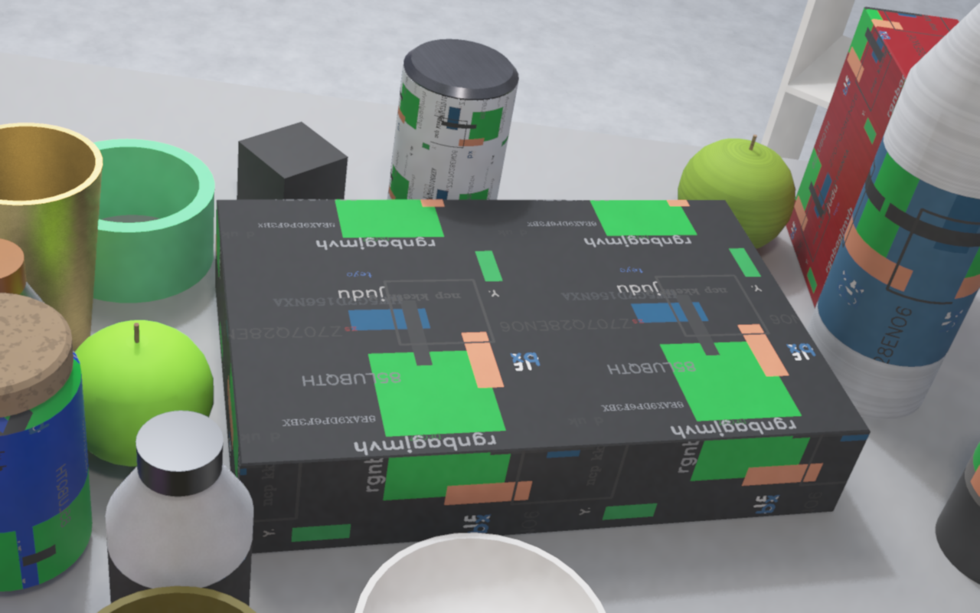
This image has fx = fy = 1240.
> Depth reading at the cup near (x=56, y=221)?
22.6 in
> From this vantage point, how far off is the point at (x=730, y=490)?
23.9 in
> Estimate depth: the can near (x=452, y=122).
27.0 in
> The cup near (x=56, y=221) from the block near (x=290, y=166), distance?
7.1 in
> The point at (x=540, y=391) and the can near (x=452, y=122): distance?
7.0 in
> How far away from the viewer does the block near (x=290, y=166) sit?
28.7 in
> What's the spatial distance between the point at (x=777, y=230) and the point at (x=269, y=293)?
13.3 in
